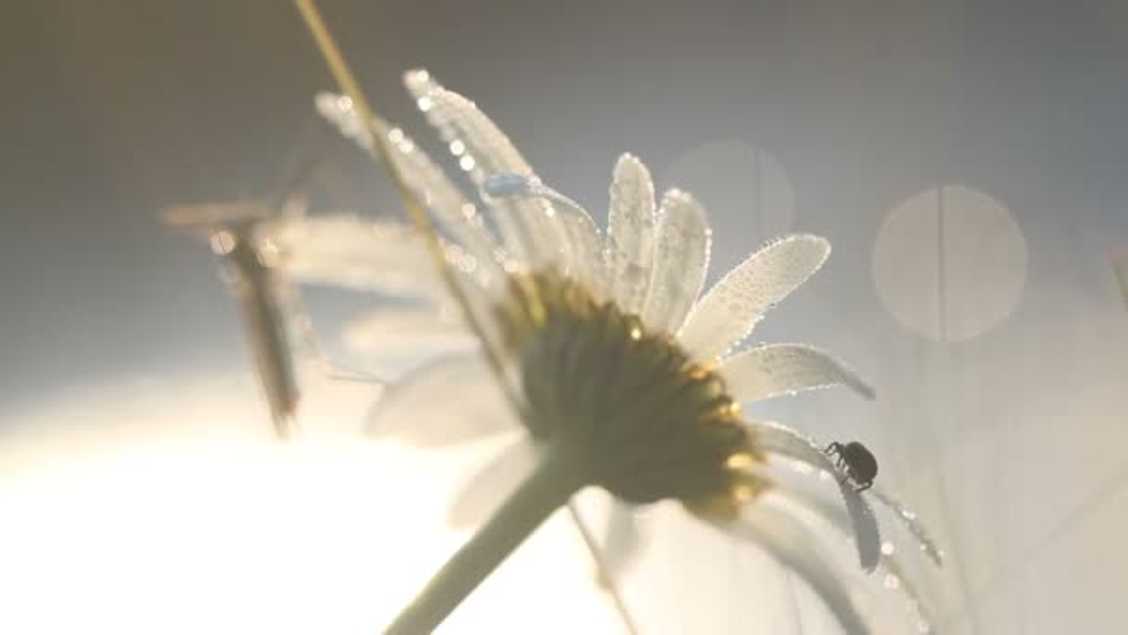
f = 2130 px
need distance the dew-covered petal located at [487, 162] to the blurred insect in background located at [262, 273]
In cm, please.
~1.3 cm.

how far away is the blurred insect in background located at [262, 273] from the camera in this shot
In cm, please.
~9.2 cm.

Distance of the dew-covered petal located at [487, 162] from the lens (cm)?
~10.0 cm.

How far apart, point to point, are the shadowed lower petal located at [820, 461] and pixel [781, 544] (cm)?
~0.4 cm.

